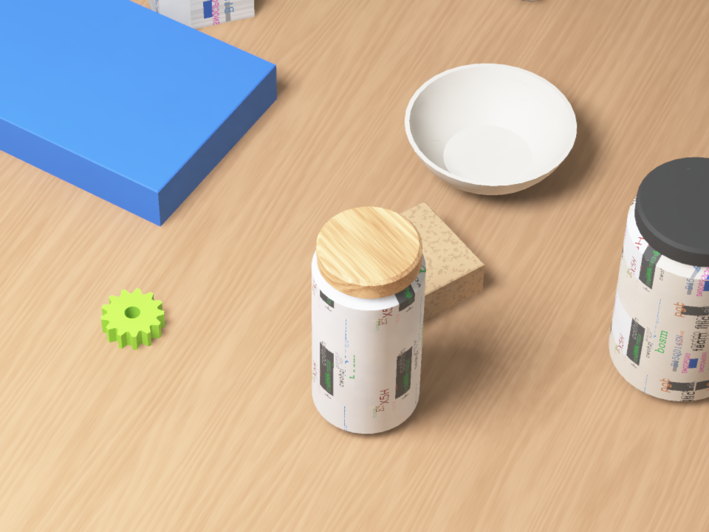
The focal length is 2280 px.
Prompt: Quick sanity check: the gear at x=133, y=319 more than 2 m out from the camera?
Response: No.

Prompt: the depth at the bowl at x=490, y=128?
Response: Maybe 1.54 m.

Prompt: In this image, is the spot at x=487, y=81 over 1 m away from the camera?
Response: Yes.

